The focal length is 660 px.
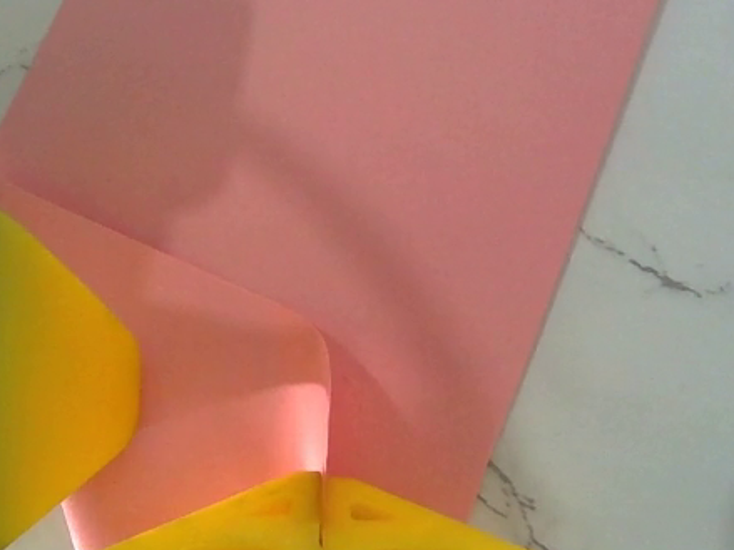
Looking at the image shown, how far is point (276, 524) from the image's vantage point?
75 mm

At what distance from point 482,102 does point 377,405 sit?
0.165 feet

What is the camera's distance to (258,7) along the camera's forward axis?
0.369ft

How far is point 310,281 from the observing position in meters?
0.103

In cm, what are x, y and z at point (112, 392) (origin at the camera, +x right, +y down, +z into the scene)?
(-3.4, 1.6, 8.5)

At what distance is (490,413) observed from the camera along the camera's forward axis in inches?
3.84

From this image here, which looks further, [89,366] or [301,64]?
[301,64]

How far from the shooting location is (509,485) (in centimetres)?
9.6

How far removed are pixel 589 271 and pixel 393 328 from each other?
1.19 inches

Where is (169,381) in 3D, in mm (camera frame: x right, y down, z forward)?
(-31, 17, 101)

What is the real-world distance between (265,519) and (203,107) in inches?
2.67

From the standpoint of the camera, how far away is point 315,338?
0.101 metres

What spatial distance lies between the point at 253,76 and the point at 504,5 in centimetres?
4.3

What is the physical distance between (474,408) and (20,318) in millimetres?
62

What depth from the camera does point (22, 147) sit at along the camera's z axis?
111 millimetres

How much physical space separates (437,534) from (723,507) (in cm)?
4.5

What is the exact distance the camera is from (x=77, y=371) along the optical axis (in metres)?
0.075

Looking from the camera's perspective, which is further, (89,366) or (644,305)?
(644,305)

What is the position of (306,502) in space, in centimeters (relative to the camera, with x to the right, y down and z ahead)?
(-0.7, 2.8, 8.1)

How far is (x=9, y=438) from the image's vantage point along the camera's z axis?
6.3cm

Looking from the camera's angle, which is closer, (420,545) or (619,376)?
(420,545)
